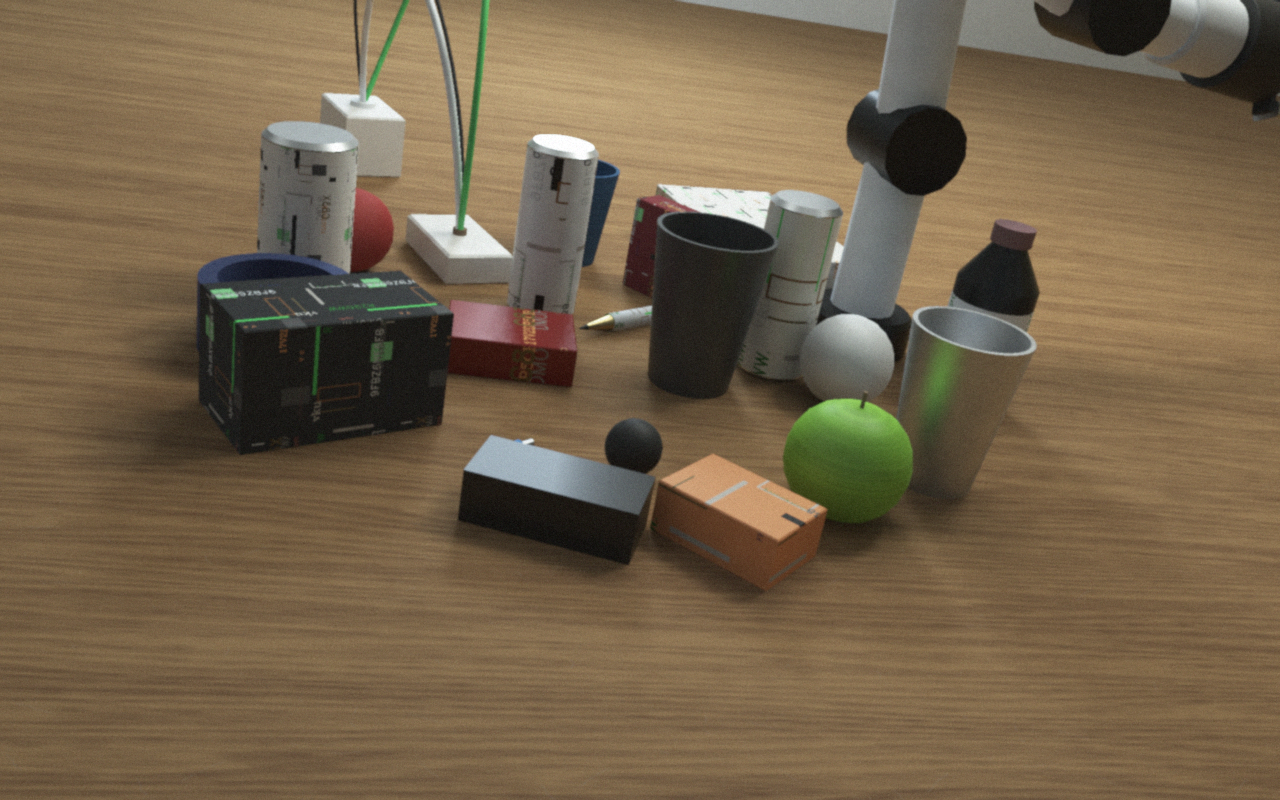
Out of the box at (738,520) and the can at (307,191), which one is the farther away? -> the can
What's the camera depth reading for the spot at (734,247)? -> 86.1 centimetres
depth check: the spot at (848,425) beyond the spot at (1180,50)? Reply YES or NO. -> NO
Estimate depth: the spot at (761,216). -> 111.2 centimetres
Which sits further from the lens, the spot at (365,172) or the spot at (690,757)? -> the spot at (365,172)
